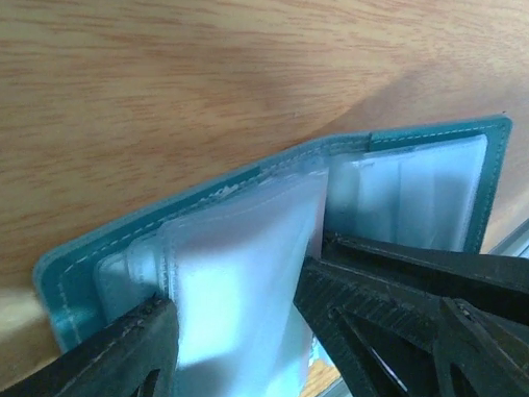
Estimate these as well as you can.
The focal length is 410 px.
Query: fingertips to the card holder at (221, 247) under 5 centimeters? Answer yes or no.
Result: Yes
